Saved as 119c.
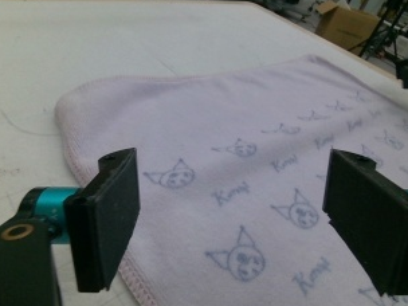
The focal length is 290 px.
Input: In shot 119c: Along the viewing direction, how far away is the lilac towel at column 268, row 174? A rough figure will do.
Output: about 200 mm
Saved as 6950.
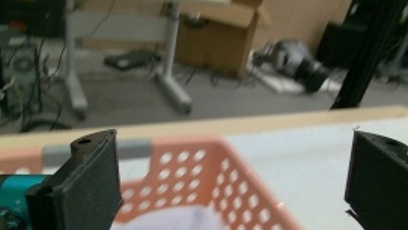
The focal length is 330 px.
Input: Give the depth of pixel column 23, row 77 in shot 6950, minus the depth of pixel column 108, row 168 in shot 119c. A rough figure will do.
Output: 1381 mm
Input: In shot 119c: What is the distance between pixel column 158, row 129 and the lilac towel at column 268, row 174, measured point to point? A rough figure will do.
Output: about 83 mm
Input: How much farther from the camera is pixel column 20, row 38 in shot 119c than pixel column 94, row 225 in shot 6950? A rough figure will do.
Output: 175 mm
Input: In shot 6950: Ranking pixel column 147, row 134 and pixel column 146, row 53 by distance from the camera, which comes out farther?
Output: pixel column 146, row 53
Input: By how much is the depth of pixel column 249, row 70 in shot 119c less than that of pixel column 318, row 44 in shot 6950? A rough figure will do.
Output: 3105 mm
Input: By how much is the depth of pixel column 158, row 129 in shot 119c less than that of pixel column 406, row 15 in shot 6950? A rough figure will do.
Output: 3140 mm
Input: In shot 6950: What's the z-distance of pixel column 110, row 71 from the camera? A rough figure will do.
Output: about 2177 mm
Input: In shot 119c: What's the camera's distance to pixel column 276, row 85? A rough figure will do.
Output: about 313 mm
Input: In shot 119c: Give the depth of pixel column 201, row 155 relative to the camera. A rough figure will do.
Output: about 199 mm
